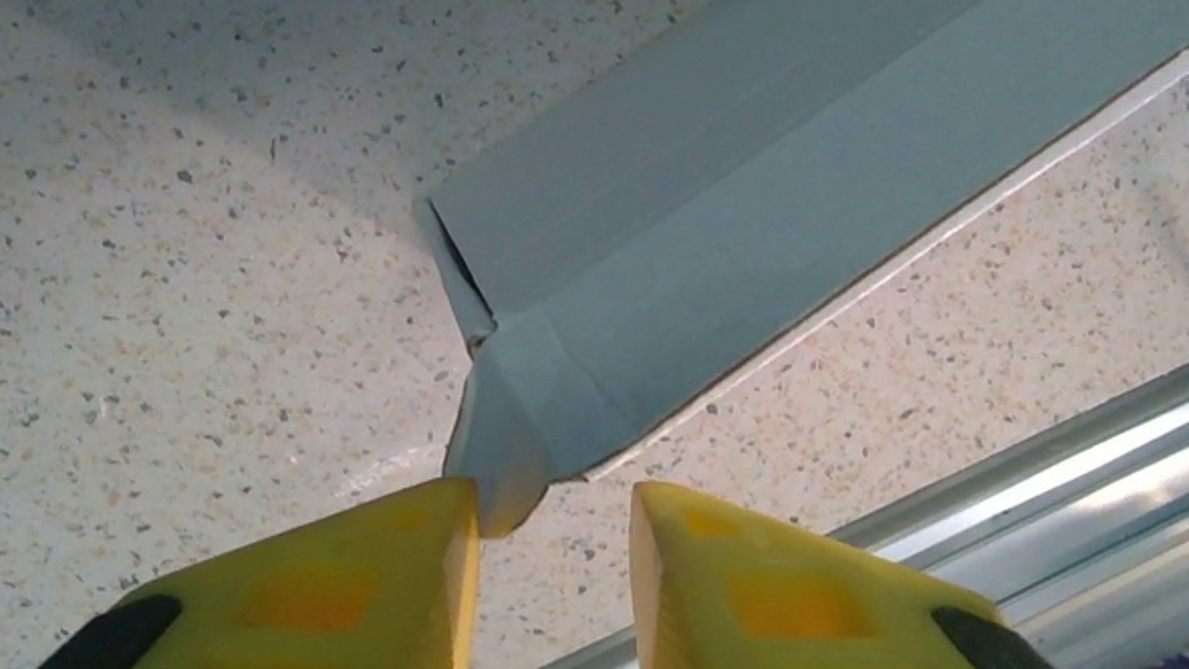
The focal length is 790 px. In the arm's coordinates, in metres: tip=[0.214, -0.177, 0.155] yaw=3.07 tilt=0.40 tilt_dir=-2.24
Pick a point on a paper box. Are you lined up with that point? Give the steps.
Paper box: pixel (807, 174)
Spot straight below the gripper: (541, 493)
Error right in the image ≈ 0.043 m
Error up in the image ≈ 0.039 m
Image right, in the arm's axes = (cos(yaw), sin(yaw)) = (cos(3.07), sin(3.07)) = (-0.997, 0.072)
Image up, in the arm's axes = (-sin(yaw), cos(yaw)) = (-0.072, -0.997)
Move = error right × image right + error up × image up = 0.043 × (-0.997, 0.072) + 0.039 × (-0.072, -0.997) = (-0.046, -0.036) m
New position = tip + move = (0.214, -0.177) + (-0.046, -0.036) = (0.168, -0.213) m
Distance to move = √((-0.046)² + (-0.036)²) = 0.058 m
Lined up (within 0.02 m)? 0.058 ≥ 0.02, so no
